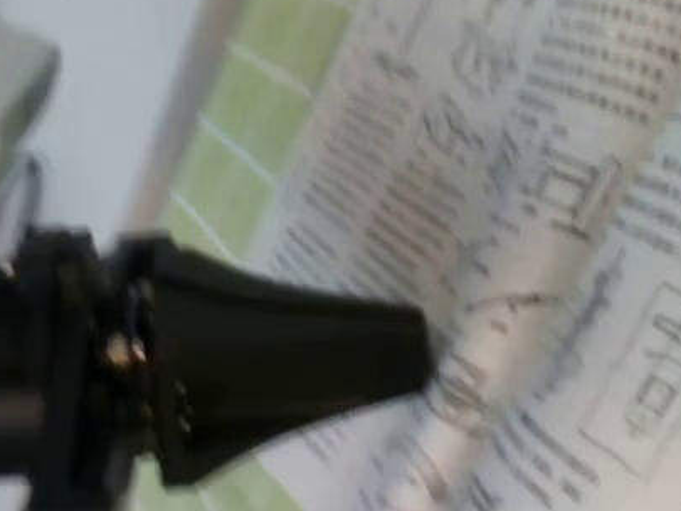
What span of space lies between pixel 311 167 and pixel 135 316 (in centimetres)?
19.3

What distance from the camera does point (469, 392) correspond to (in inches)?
10.80

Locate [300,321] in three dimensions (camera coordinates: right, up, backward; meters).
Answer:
(-0.011, -0.017, -0.267)

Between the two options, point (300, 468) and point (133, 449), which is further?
point (300, 468)

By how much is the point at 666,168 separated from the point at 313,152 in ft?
0.752

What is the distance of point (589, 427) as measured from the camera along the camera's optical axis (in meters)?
0.228

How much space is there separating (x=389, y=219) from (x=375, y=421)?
0.073 metres

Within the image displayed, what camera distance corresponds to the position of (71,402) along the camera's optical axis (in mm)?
243

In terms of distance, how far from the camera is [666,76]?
25.9 cm

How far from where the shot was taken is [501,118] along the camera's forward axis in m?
0.290

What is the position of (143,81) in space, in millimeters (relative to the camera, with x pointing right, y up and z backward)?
(-122, 107, -633)

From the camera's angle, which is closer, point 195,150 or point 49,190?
point 195,150

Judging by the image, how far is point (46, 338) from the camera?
247 mm

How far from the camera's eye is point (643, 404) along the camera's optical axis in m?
0.219

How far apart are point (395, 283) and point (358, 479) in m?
0.062

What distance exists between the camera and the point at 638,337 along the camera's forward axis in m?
0.228

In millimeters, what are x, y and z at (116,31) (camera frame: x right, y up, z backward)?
(-154, 154, -707)

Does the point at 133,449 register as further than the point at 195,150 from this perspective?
No

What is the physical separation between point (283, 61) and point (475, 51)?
0.196 m

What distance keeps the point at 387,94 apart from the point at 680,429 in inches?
7.99

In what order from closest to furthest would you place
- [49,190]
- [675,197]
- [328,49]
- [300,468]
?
[675,197] < [300,468] < [328,49] < [49,190]

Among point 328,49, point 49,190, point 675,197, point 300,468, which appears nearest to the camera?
point 675,197

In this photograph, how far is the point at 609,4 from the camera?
0.879ft
